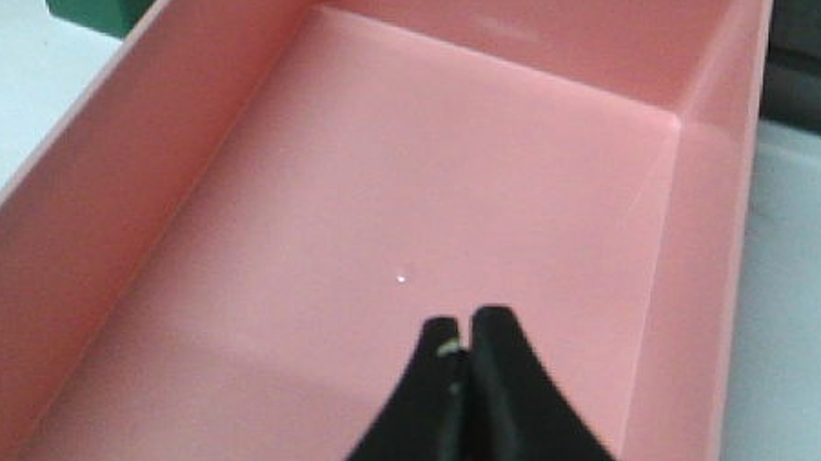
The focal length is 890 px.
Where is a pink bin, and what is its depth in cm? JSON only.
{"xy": [422, 93], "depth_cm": 47.0}
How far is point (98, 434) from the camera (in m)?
0.335
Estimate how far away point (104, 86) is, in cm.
32.0
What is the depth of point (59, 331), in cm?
33.2
